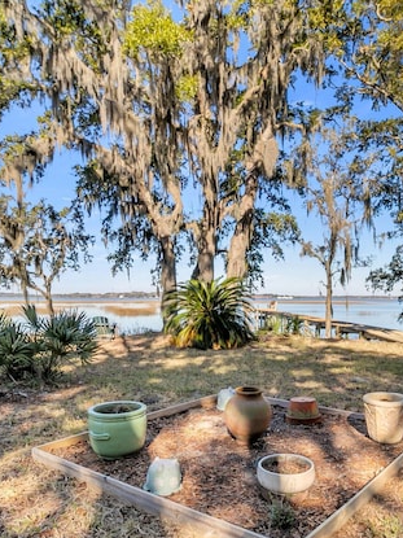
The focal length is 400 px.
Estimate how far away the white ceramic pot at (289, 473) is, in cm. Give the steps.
Edge pixels: (255, 473), (315, 473)
True size ≈ 33.0 cm
Size in pixels = 315 − 255 = 60 px
Distance = focal length × true size ÷ size in pixels = 400 × 33.0 ÷ 60 = 220.0 cm
